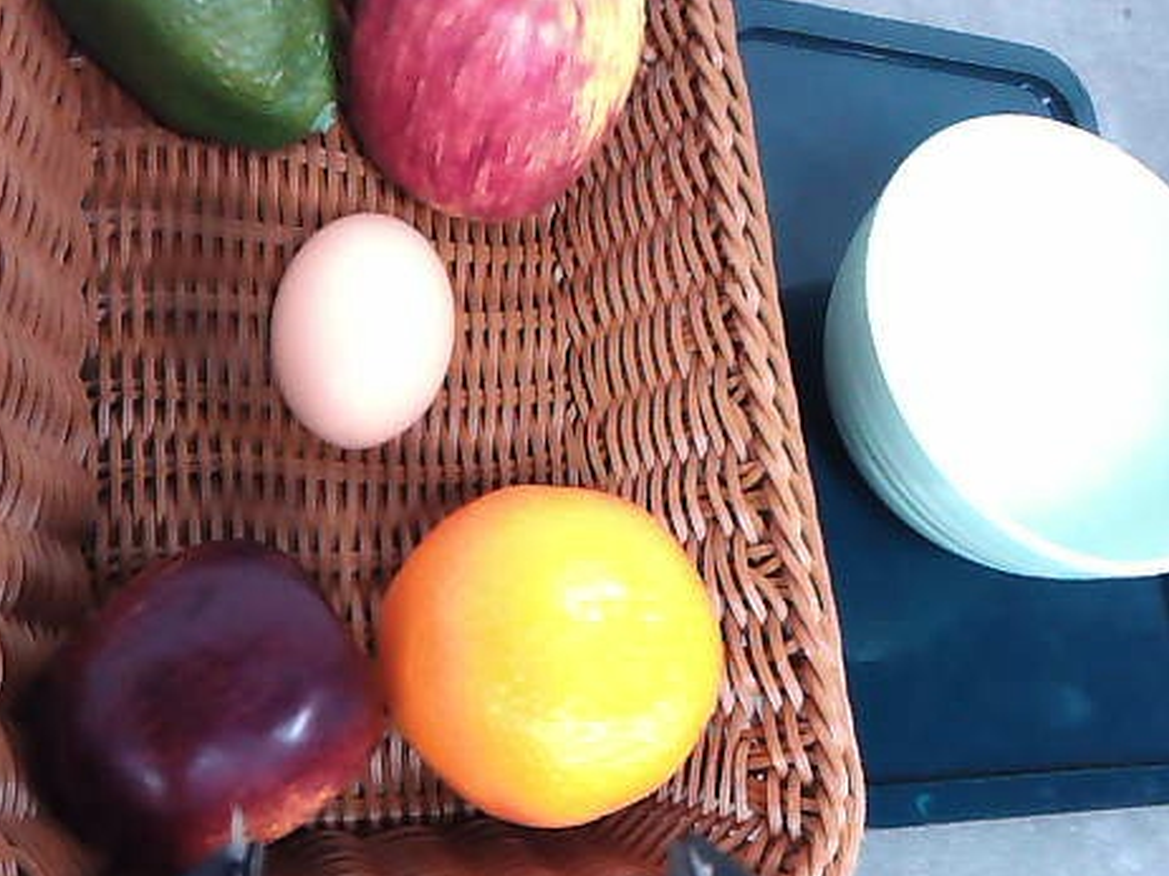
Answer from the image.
From where this photo was taken, how far away is the egg at [362, 316]? roughly 265 mm
Jaw opening for the red apple at [218, 695]? roughly 65 mm
will need to grip the egg at [362, 316], how wide is it roughly 43 mm
Say the depth of the basket at [94, 258]. roughly 288 mm
Which is closest to the camera between the green fruit at [228, 69] and the red apple at [218, 695]? the red apple
